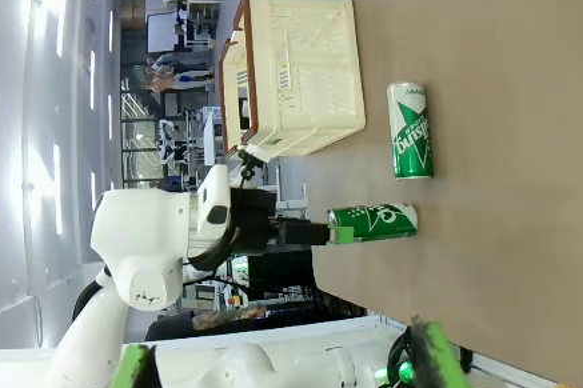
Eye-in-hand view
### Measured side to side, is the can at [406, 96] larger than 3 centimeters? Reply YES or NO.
YES.

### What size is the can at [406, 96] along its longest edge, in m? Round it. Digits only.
0.13

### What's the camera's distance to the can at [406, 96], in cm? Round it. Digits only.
62

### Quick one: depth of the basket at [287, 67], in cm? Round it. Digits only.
81

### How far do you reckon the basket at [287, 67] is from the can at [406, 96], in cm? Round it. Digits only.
27

